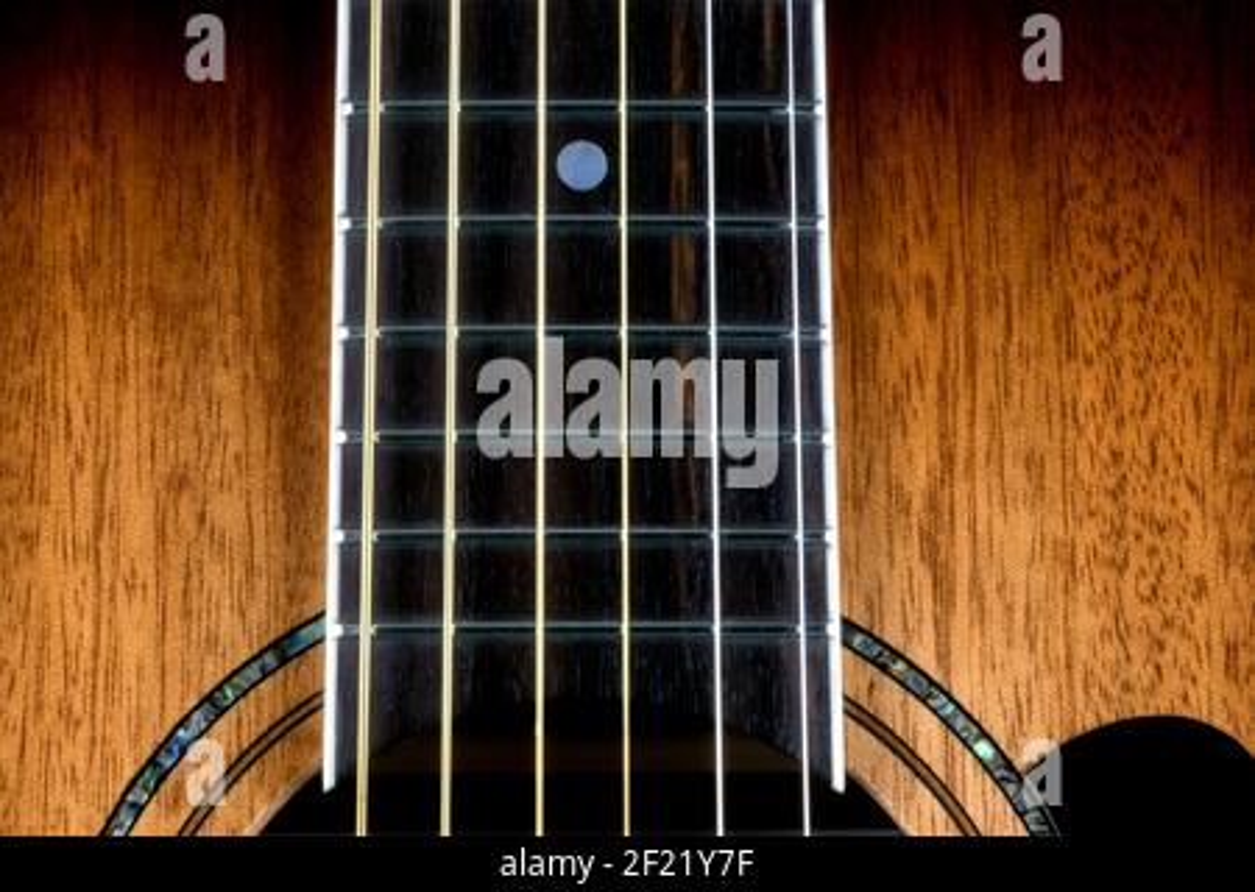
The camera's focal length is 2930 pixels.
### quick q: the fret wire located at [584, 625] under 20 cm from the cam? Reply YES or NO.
NO

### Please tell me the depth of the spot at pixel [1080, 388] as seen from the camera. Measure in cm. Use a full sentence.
Looking through the camera, the spot at pixel [1080, 388] is about 34.6 cm away.

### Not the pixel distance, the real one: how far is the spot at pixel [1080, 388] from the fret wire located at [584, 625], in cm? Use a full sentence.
Between the spot at pixel [1080, 388] and the fret wire located at [584, 625], the distance is 6.6 cm.

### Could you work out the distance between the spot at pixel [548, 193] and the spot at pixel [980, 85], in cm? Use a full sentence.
The straight-line distance between the spot at pixel [548, 193] and the spot at pixel [980, 85] is 5.5 cm.

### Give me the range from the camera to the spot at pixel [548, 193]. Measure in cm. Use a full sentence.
The z-distance from the camera to the spot at pixel [548, 193] is 33.7 cm.

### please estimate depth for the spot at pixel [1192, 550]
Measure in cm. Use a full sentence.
The distance from the camera to the spot at pixel [1192, 550] is 34.4 cm.

